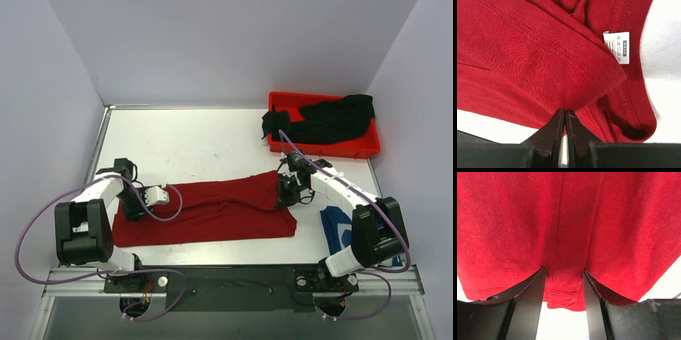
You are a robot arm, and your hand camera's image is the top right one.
quick q: the spot at pixel [484, 47] under 30cm from the cam? Yes or no?
yes

what is distance of the red cloth at [568, 88] to the camera
I'd estimate 15.6cm.

what is distance of the spot at pixel [626, 14] to the camera
Close to 13.6cm.

